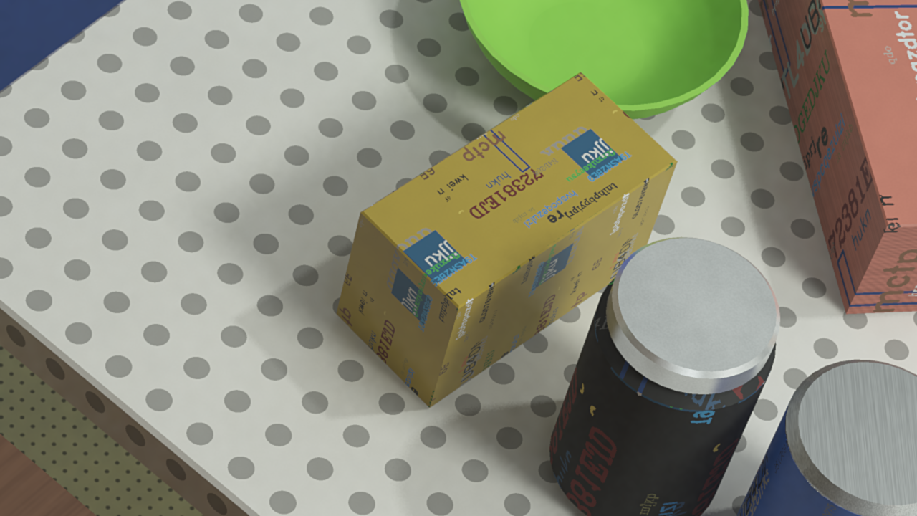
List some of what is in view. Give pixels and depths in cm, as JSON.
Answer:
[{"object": "jar", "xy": [665, 381], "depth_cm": 117.8}]

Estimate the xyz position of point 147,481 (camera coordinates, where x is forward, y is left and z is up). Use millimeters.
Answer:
(2065, 211, -152)

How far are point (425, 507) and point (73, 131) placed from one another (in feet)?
0.782

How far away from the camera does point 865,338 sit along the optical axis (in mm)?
1349

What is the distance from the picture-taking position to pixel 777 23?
56.31 inches

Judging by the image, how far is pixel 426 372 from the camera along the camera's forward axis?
1.273 metres

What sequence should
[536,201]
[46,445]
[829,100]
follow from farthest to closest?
[46,445]
[829,100]
[536,201]

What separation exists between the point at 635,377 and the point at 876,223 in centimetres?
18.0

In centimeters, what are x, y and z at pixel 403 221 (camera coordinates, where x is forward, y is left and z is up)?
(124.9, 2.3, 1.5)

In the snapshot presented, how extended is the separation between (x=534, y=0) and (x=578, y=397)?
0.267 meters

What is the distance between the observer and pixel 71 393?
1286 mm

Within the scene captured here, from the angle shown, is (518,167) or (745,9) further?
(745,9)

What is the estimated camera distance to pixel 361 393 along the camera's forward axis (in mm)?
1286

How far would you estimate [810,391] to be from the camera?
1.189 m

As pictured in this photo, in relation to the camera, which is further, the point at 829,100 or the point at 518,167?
the point at 829,100

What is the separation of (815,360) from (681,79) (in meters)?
0.153

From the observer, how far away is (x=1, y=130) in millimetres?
1336

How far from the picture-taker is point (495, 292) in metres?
1.246
